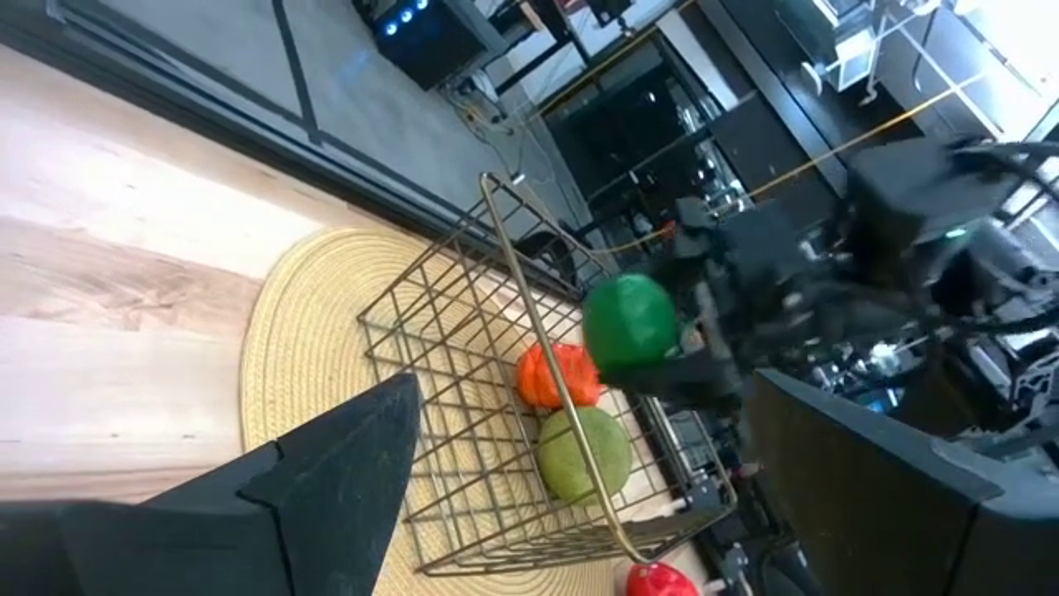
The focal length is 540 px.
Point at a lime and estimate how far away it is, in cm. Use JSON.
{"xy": [631, 313], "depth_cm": 32.4}
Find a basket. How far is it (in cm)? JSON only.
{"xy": [421, 328], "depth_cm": 38.7}
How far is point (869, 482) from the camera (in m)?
0.071
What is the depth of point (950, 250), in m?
0.279
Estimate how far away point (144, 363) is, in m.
0.210
